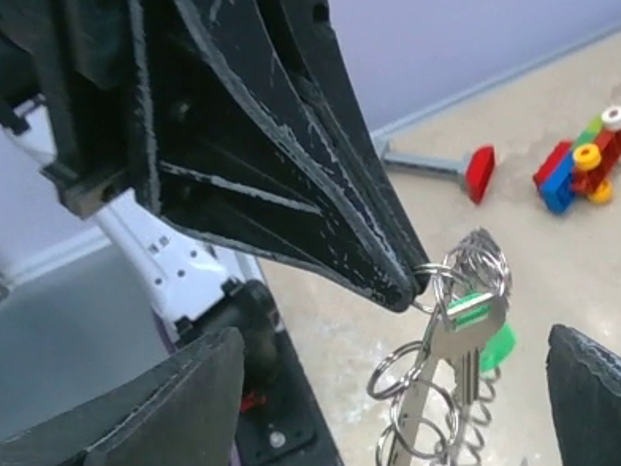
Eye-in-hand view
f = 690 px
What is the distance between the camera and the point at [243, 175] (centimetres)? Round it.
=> 19 centimetres
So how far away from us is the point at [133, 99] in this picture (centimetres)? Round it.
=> 18 centimetres
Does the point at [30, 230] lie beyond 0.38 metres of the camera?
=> Yes
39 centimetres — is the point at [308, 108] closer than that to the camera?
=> Yes
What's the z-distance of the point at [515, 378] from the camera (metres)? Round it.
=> 0.62 metres
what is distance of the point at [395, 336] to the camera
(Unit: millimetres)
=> 687 millimetres
